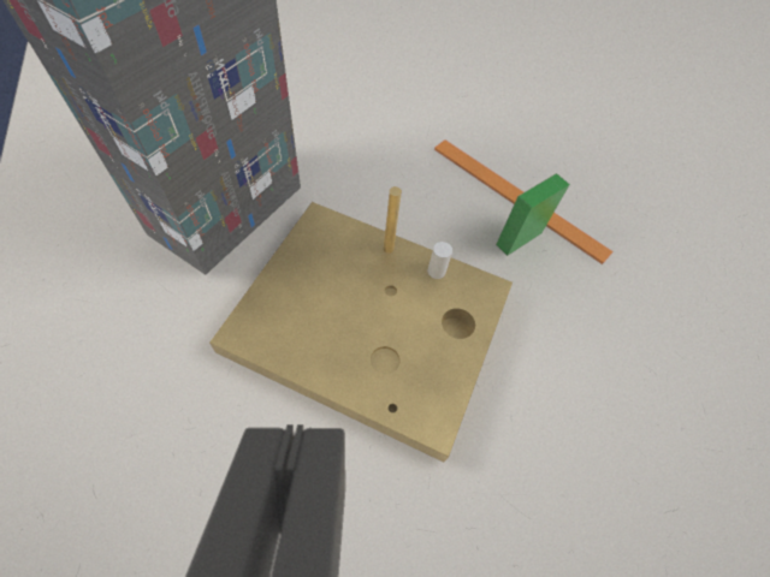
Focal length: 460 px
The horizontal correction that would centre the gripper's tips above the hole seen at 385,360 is 10 cm.
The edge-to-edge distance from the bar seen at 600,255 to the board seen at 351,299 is 8 cm.
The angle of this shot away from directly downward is 31 deg.
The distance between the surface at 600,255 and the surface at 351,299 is 22 cm.
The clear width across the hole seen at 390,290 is 1 cm.
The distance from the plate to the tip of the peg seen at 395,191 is 7 cm.
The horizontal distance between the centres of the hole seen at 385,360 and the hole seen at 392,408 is 3 cm.
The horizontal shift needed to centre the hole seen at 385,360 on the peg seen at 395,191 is 9 cm.
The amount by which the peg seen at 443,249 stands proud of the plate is 3 cm.
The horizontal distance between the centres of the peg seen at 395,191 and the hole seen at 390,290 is 4 cm.
